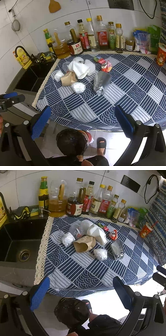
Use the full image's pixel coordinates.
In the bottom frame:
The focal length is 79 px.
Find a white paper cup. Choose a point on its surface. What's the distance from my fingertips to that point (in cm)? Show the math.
Where the fingertips would meet: at (81, 275), depth ≈ 13.1 cm
White paper cup: at (98, 234), depth ≈ 29.5 cm
Ahead = object depth - fingertip depth = 29.5 - 13.1 = 16.4 cm
Right of the fingertips ≈ 6.6 cm
Down from the fingertips ≈ -11.8 cm
Straight-line distance = √(ahead² + right² + down²) = √(16.4² + 6.6² + (-11.8)²) = 21.3 cm
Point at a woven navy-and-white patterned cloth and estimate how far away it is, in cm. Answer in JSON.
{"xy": [84, 269], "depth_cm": 29.7}
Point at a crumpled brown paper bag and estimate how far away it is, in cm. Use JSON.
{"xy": [84, 245], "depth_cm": 30.5}
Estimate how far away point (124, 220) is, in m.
0.569
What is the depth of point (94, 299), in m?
1.008
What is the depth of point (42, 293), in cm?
8.2
